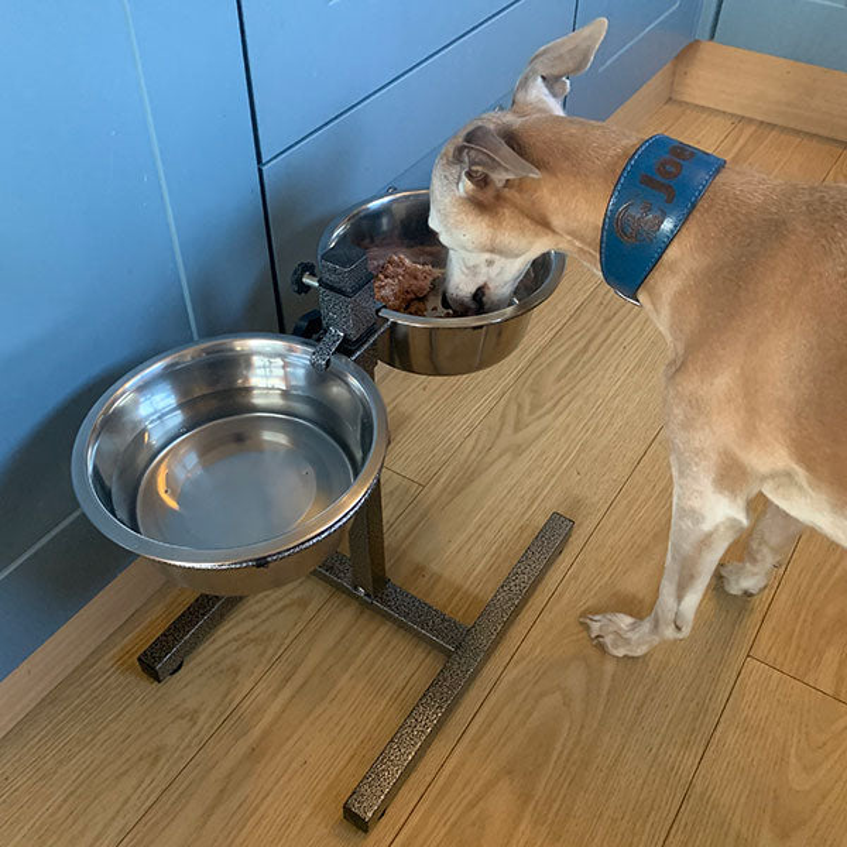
Prompt: Ignore everything else; how wide is the stainless steel dog bowl at 230,459?
Response: Approximately 26.2 centimeters.

Prompt: Determine the physical width of the dog food.
Response: That'd be about 5.4 centimeters.

Prompt: Is the bowl rim at 240,552 more than 34 centimeters wide, edge to edge? Answer yes or no.
Response: No

